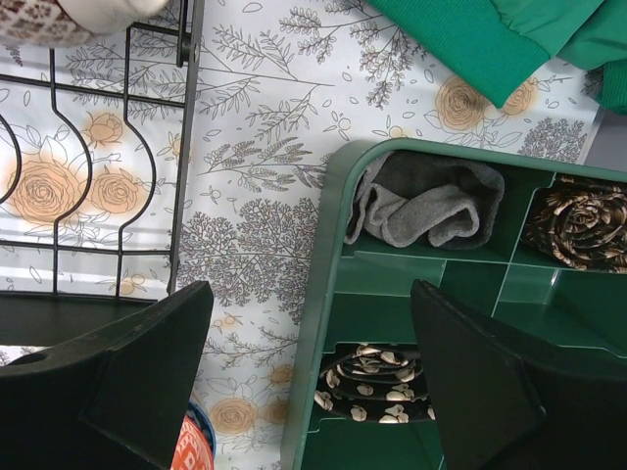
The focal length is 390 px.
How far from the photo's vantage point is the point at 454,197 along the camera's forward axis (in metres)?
0.218

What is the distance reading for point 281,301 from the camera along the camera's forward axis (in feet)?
0.959

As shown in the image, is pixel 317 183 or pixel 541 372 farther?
pixel 317 183

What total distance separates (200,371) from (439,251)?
203mm

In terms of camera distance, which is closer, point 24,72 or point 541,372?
point 541,372

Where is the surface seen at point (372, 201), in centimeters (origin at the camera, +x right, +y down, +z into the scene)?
(3.2, -2.1, 21.1)

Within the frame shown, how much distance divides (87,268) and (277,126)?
0.522 feet

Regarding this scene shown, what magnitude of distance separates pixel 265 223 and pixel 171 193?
0.211ft

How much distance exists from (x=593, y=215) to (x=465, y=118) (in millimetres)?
113

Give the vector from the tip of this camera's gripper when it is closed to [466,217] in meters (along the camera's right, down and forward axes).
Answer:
(0.085, -0.031, 0.061)

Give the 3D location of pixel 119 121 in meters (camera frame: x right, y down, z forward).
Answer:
(-0.118, -0.071, 0.231)

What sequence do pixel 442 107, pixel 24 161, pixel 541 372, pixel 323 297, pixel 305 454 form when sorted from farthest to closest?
pixel 305 454 → pixel 442 107 → pixel 24 161 → pixel 323 297 → pixel 541 372

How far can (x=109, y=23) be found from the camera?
141 millimetres

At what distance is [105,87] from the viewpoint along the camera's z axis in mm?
223

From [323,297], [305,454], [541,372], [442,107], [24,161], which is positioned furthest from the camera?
[305,454]

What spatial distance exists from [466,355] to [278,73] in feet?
0.670

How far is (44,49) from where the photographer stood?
0.694ft

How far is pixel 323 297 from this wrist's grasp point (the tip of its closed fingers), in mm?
59

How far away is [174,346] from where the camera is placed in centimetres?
10.9

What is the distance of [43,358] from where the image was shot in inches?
2.91

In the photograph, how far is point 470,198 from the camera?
8.32 inches

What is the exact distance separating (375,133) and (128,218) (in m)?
0.174

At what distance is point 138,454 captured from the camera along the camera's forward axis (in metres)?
0.088

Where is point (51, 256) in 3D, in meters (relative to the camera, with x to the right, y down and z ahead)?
(-0.172, 0.011, 0.250)

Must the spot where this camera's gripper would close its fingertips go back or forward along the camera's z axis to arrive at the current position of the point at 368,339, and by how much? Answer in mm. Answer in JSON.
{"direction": "forward", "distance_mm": 89}

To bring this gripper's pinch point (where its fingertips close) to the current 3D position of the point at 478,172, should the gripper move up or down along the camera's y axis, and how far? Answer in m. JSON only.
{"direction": "up", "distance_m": 0.052}

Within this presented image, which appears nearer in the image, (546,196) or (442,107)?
(546,196)
